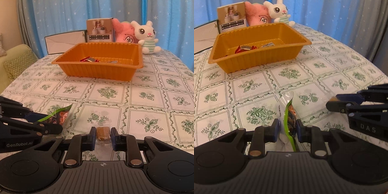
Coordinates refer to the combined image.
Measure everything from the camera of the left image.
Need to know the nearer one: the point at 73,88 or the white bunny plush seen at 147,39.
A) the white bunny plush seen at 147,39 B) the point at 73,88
B) the point at 73,88
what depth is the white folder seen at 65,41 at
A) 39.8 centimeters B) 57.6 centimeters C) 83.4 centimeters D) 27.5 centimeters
B) 57.6 centimeters
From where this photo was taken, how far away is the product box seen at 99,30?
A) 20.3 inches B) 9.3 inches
A) 20.3 inches
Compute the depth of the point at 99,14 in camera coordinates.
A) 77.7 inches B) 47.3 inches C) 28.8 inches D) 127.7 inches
C) 28.8 inches
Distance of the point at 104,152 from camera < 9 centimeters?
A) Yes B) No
B) No
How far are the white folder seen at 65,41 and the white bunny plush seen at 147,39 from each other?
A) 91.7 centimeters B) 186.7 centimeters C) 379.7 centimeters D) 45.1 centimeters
D) 45.1 centimeters
